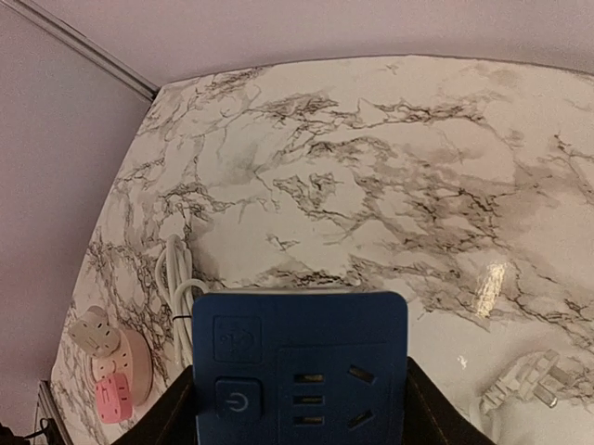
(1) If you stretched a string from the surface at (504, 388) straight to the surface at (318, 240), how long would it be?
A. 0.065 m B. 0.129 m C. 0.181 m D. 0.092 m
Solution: C
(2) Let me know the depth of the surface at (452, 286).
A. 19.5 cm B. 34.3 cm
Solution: A
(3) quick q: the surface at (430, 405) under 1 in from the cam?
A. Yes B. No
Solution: B
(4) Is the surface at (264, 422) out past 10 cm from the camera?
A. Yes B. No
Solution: B
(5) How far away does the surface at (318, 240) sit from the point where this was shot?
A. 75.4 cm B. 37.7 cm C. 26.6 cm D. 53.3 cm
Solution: C
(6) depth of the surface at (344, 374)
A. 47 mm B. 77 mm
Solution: B
